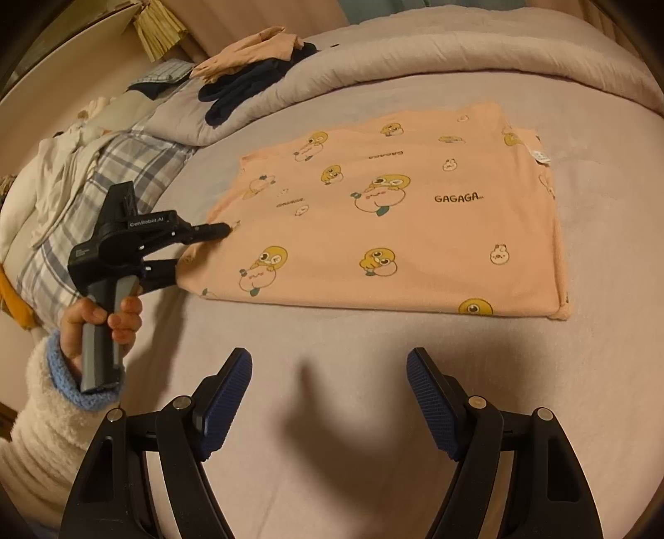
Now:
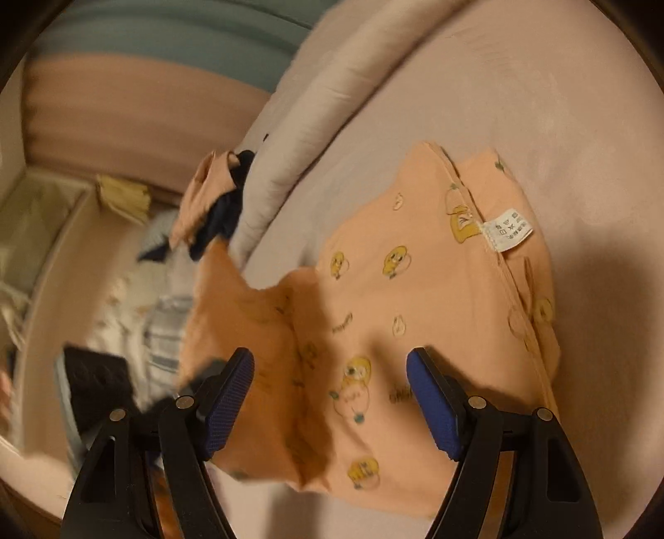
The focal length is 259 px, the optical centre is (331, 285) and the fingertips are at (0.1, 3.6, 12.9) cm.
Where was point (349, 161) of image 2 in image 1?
[417, 93]
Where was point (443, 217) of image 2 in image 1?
[498, 134]
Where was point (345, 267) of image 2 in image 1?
[399, 132]
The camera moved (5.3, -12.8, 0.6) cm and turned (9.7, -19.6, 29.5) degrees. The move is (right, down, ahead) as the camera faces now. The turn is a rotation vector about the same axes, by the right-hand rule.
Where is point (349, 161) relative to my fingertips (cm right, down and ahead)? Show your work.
Same point in image 1: (417, 93)
Lens distortion: too large to triangulate
Estimated depth ≈ 27.7 cm
Right of the camera ≈ 2.1 cm
Down from the camera ≈ -14.4 cm
From the fingertips = (right, down, depth) - fingertips = (2.1, -14.4, 27.7) - (0.1, 3.6, 12.9) = (2.0, -18.0, 14.8) cm
Between the fingers? no
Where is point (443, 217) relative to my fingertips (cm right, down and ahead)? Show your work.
Same point in image 1: (498, 134)
Lens distortion: too large to triangulate
Estimated depth ≈ 13.4 cm
Right of the camera ≈ 6.4 cm
Down from the camera ≈ -3.8 cm
From the fingertips = (right, down, depth) - fingertips = (6.4, -3.8, 13.4) - (0.1, 3.6, 12.9) = (6.3, -7.4, 0.5) cm
Between the fingers? no
